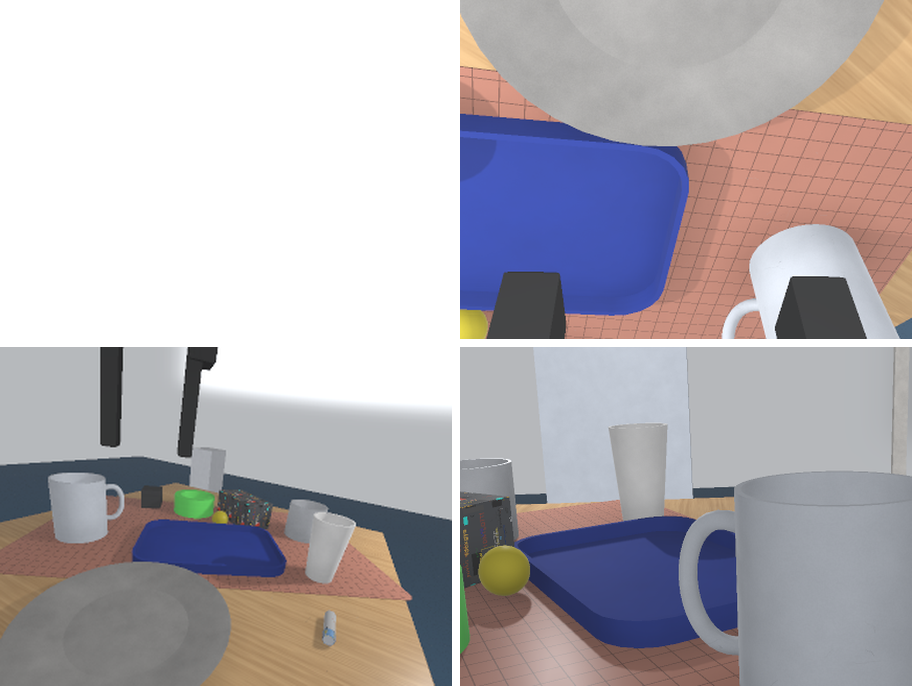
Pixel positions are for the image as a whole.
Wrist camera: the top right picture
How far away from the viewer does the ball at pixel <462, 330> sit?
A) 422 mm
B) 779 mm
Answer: A) 422 mm
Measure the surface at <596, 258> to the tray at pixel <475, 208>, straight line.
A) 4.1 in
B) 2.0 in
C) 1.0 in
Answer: A) 4.1 in
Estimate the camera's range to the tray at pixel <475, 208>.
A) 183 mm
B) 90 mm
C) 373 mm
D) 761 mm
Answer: C) 373 mm
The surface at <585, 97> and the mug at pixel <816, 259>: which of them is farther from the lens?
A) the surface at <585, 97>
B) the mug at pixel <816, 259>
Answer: B) the mug at pixel <816, 259>
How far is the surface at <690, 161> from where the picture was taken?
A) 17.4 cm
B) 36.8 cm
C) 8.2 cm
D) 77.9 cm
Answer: B) 36.8 cm
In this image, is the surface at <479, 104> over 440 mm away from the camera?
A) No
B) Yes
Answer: A) No
